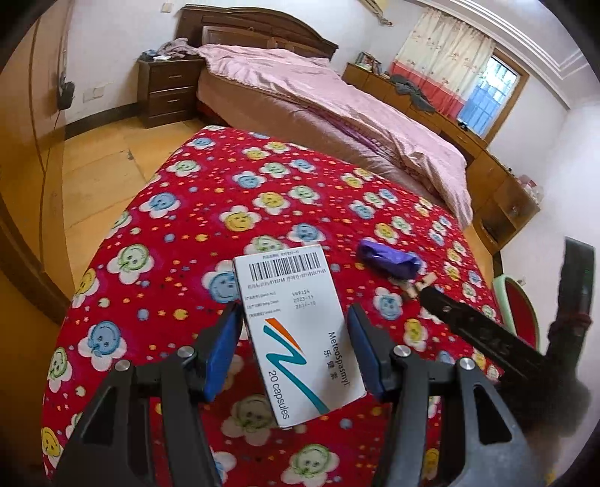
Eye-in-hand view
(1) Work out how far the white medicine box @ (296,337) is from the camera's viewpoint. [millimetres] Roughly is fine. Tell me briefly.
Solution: About 103 mm.
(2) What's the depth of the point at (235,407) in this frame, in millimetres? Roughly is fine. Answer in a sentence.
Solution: It's roughly 123 mm from the lens.
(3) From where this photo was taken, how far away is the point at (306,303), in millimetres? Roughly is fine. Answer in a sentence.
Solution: It's roughly 112 mm from the lens.
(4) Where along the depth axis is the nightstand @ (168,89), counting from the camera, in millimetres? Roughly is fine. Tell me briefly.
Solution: Close to 1124 mm.
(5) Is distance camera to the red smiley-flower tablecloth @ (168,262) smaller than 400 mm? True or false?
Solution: True
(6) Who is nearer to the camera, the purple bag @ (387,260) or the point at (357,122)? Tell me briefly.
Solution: Looks like the purple bag @ (387,260).
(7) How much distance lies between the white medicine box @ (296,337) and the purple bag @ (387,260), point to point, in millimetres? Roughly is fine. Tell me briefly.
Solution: Around 168 mm.
